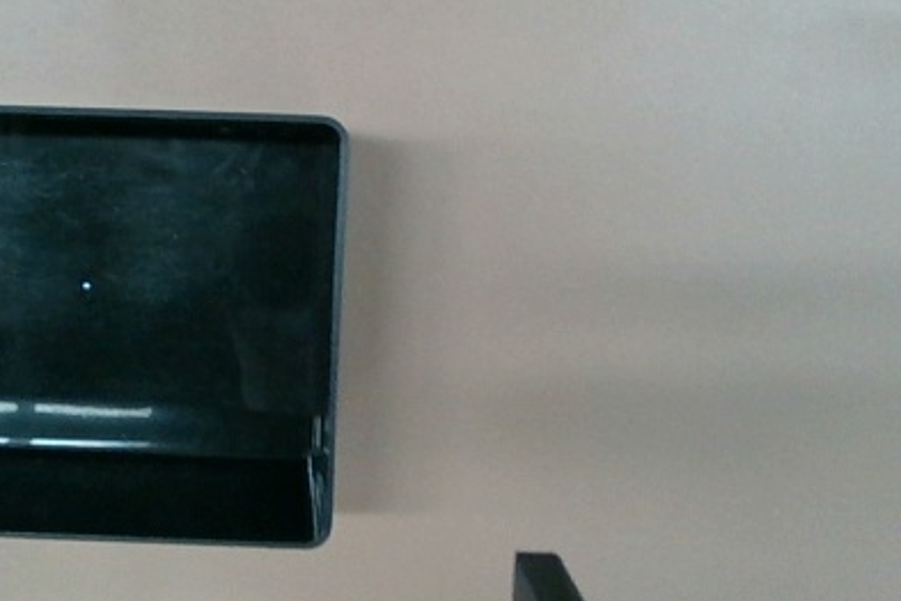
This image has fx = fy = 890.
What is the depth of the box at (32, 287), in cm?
52.5
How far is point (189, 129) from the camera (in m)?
0.545
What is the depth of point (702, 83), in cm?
54.6
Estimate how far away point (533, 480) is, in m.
0.588
